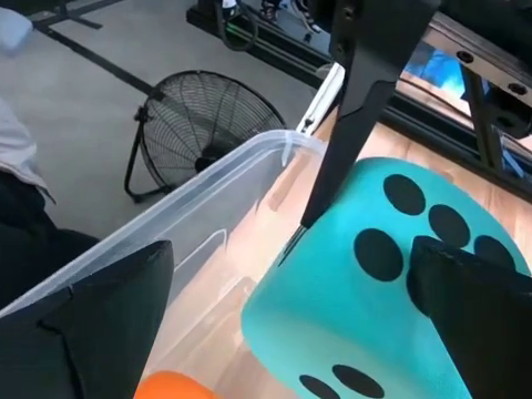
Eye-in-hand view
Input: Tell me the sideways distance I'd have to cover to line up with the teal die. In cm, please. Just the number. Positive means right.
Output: 1.1
